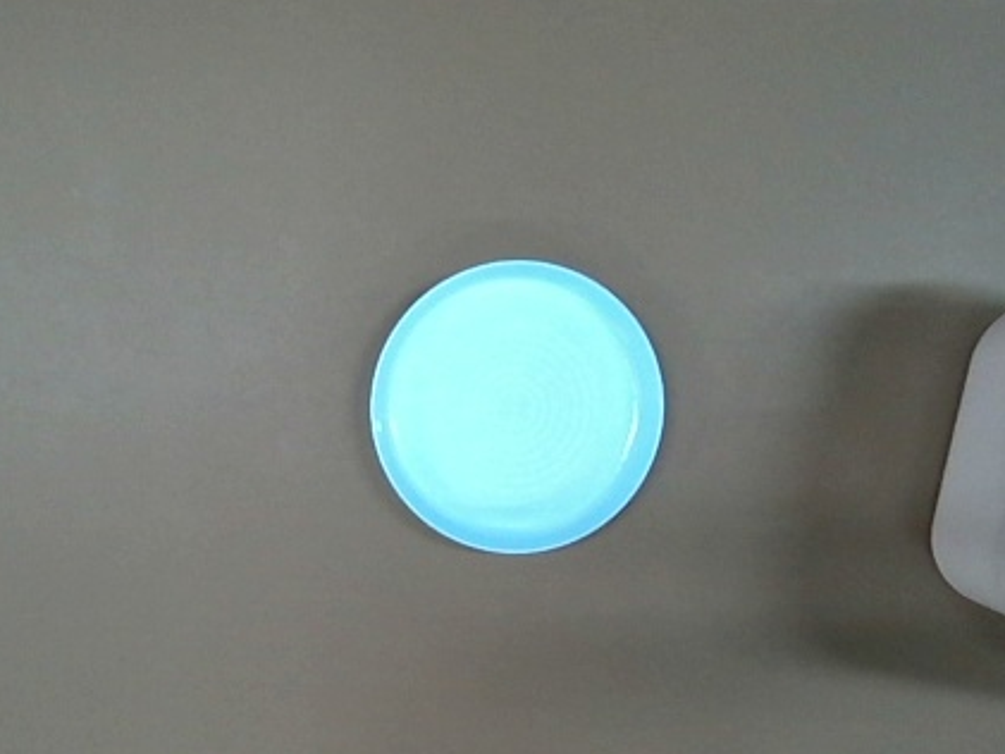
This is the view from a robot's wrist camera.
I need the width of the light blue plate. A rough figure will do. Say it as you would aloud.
nineteen centimetres
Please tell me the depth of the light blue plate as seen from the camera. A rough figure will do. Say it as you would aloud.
sixty centimetres
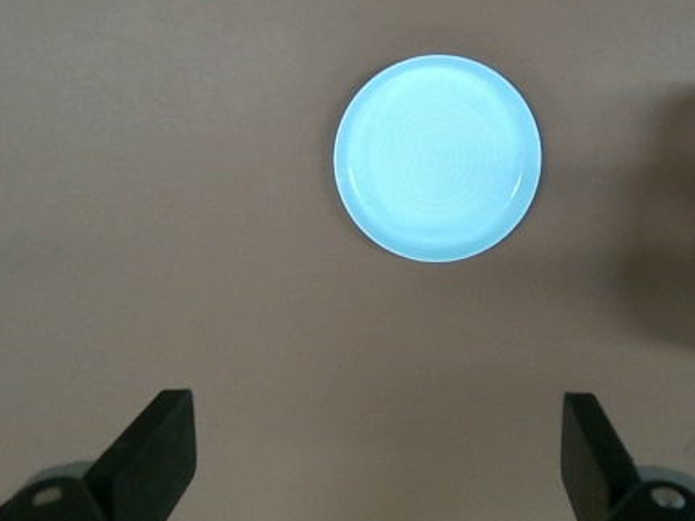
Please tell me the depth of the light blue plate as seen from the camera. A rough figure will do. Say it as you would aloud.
fifty-seven centimetres
